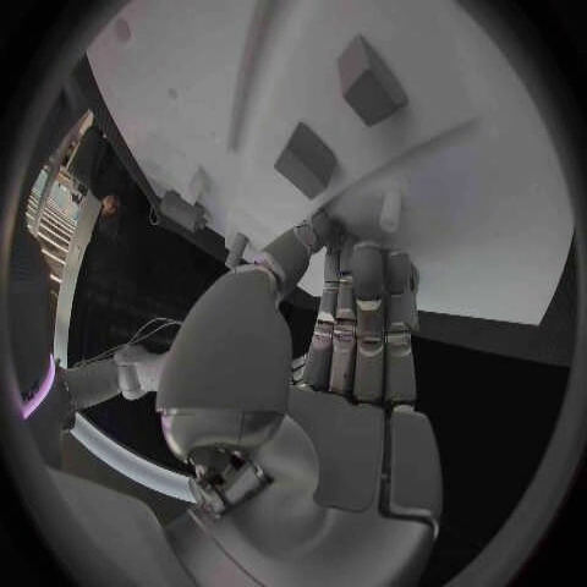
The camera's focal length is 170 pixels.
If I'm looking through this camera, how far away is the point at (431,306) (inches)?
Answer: 5.5 in, roughly.
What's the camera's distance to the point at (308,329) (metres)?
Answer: Approximately 1.213 m.
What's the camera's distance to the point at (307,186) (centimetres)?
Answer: Close to 6.5 cm.
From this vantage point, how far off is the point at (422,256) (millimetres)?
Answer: Around 99 mm.
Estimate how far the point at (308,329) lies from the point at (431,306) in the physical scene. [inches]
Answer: I get 42.9 in.
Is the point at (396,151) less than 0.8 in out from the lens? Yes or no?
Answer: no
